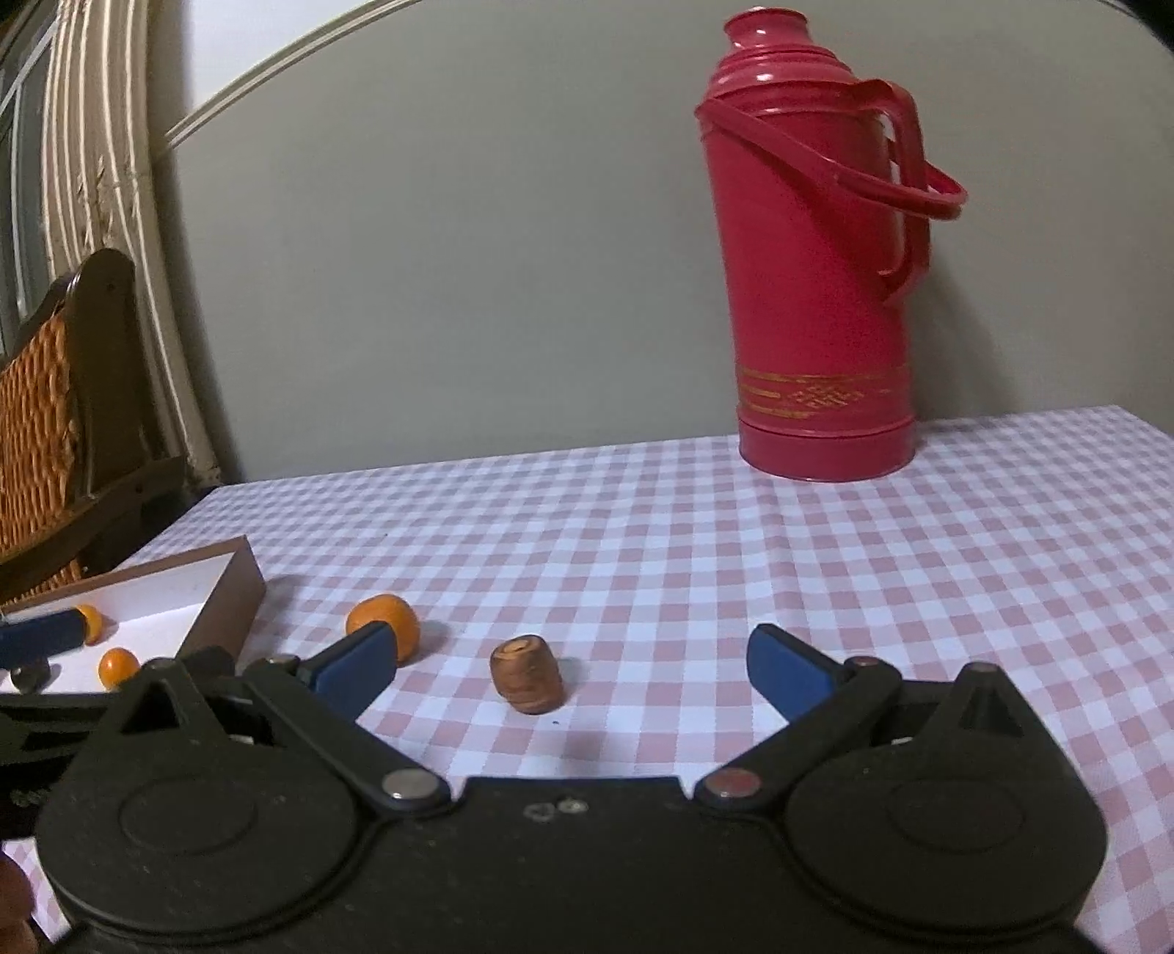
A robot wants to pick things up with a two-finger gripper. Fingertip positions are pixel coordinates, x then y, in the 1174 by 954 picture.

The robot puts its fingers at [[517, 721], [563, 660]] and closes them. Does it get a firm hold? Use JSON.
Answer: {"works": true}

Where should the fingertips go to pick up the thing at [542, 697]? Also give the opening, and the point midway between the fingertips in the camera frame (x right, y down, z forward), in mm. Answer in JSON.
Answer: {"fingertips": [[475, 702], [584, 671]], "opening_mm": 50, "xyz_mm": [-19, 83, 228]}

